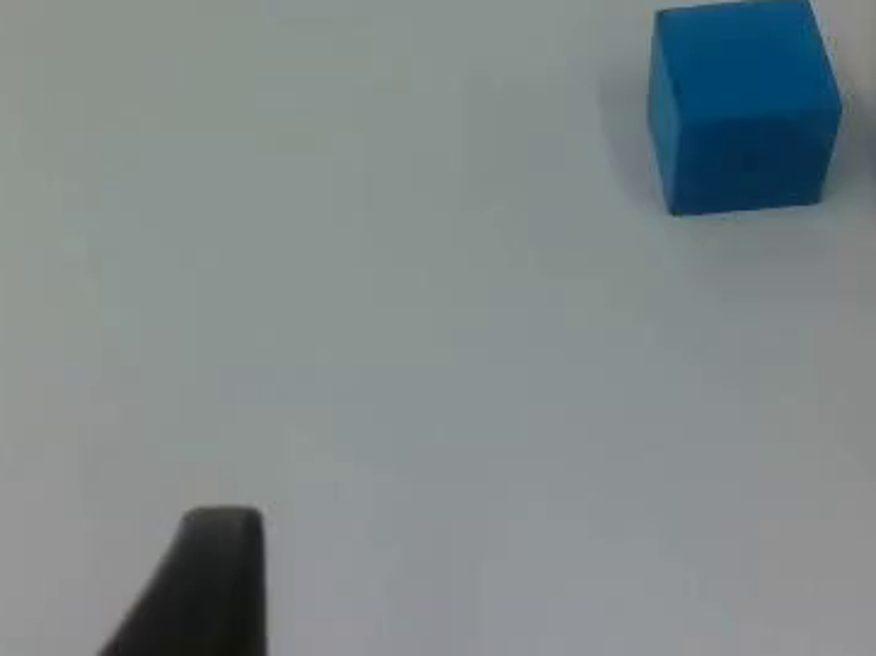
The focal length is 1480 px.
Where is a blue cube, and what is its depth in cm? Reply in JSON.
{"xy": [744, 88], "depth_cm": 46.1}
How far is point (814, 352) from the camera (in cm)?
45.4
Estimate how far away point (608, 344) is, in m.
0.464
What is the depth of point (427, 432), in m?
0.452
